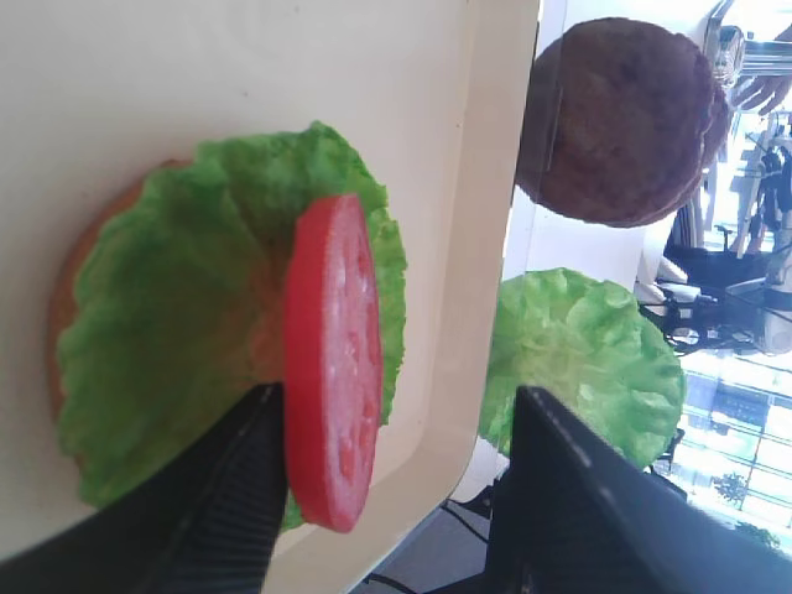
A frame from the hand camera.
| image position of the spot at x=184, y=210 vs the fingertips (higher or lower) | higher |
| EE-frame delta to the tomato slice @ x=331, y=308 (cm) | 1 to the left, then 2 up, then 0 back |
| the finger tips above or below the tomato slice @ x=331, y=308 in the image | below |
